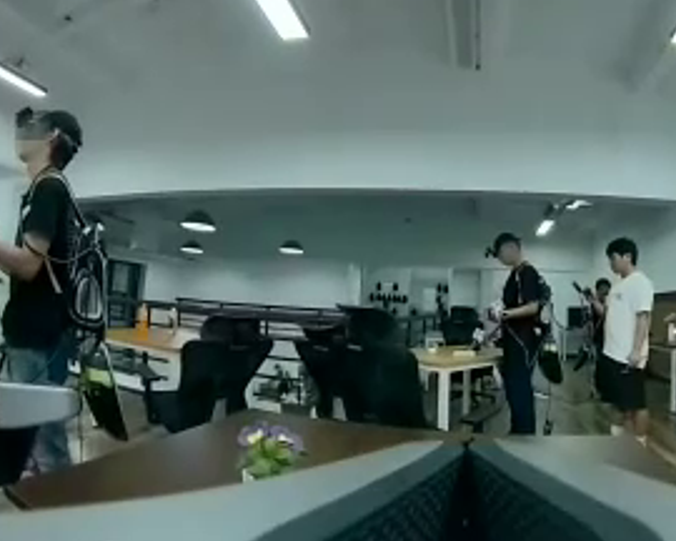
Seen from the camera, the point at (512, 336) lies at a depth of 7.9ft.
Seen from the camera, the point at (138, 73) lies at a depth of 13.3ft.
The range from the camera to the point at (231, 256) is 18.6ft.
The point at (329, 128) and the point at (138, 73) are 8.2ft apart.
The range from the camera to the point at (459, 266) is 15.1ft.
The direct distance between the point at (617, 361) and the point at (612, 319) works out to 1.0ft.
The distance between the lens and the point at (329, 128) is 10.9ft.
The estimated distance from the point at (512, 336) to the point at (231, 256) is 14.1ft.
